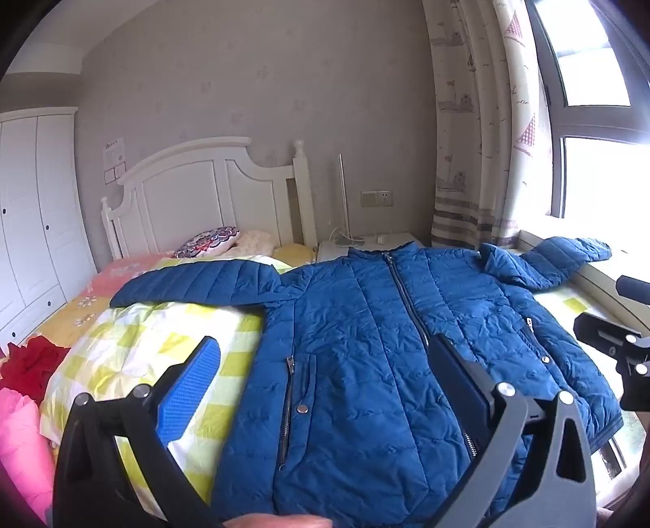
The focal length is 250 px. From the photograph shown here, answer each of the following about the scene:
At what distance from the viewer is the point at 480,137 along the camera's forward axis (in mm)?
776

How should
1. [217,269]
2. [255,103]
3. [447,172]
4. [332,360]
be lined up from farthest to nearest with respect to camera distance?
[255,103] > [447,172] > [217,269] > [332,360]

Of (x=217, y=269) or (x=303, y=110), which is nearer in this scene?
(x=217, y=269)

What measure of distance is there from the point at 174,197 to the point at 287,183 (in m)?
0.694

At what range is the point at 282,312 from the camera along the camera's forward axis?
1.460 ft

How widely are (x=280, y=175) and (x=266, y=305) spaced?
941mm

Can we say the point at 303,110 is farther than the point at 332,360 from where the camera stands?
Yes

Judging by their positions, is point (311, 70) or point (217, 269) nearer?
point (217, 269)

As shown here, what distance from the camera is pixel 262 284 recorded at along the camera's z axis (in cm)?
50.5

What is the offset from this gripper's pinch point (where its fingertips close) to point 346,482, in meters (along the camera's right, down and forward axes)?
(0.019, 0.154, 0.030)

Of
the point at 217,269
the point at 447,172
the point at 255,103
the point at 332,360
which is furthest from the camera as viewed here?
the point at 255,103

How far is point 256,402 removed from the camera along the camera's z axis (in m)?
0.266

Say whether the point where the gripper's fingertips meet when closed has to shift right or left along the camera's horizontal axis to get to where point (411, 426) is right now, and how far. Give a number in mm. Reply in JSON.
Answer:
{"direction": "right", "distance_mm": 88}

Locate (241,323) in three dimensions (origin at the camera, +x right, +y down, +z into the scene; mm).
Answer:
(-157, 106, 446)

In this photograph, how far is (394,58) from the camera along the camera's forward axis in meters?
0.975

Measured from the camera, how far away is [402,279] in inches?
20.63

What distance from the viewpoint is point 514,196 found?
22.30 inches

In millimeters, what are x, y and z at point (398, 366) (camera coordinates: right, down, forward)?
(94, 126, 295)

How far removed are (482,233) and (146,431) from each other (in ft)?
3.387

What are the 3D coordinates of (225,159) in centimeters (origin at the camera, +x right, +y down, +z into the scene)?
(-53.2, -57.5, 117.9)

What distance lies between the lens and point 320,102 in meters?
1.102

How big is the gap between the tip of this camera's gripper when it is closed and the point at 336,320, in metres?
0.289

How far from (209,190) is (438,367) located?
55.82 inches

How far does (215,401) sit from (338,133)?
1.258m

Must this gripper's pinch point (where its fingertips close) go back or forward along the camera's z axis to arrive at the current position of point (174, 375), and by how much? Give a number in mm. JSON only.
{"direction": "back", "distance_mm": 56}

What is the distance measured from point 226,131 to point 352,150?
0.697 meters

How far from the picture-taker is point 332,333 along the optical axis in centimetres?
37.9
